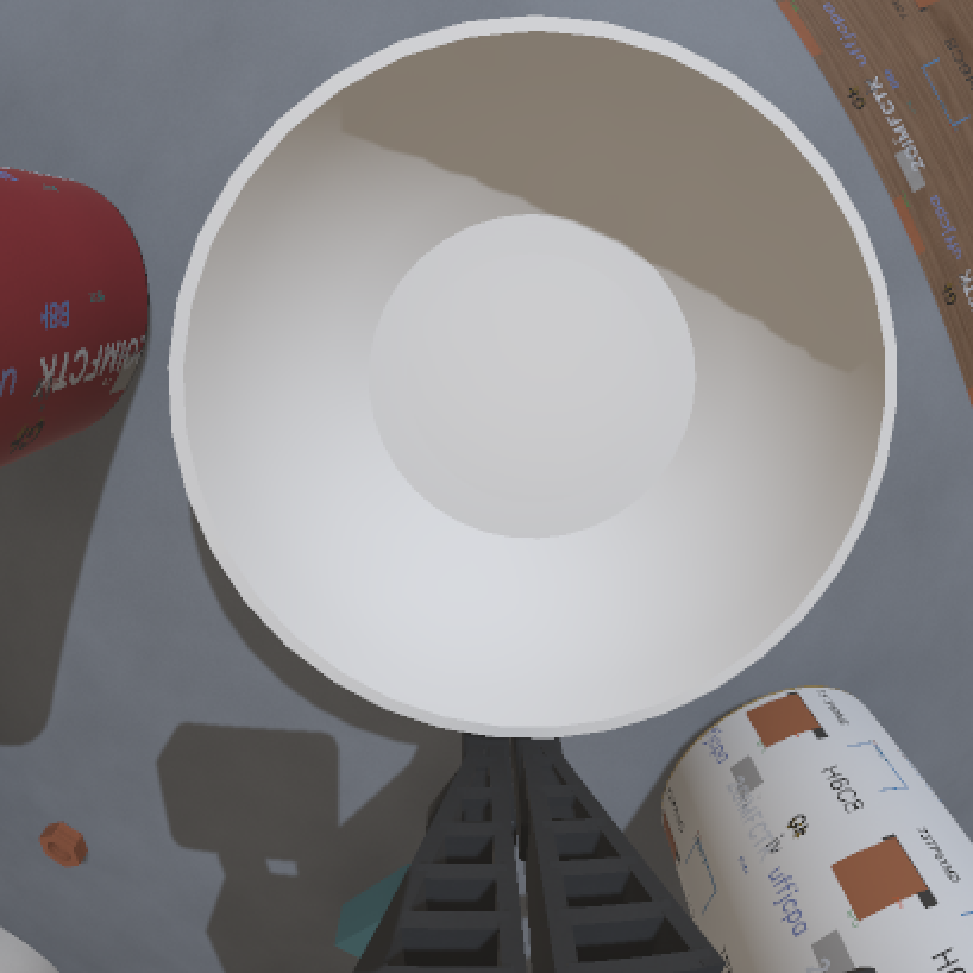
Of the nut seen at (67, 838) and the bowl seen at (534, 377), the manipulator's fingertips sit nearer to the bowl.
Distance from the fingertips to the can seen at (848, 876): 8 cm.
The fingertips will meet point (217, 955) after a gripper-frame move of 11 cm left, 15 cm down and 3 cm forward.
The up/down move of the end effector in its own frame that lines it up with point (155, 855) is 9 cm down.
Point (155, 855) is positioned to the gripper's left.
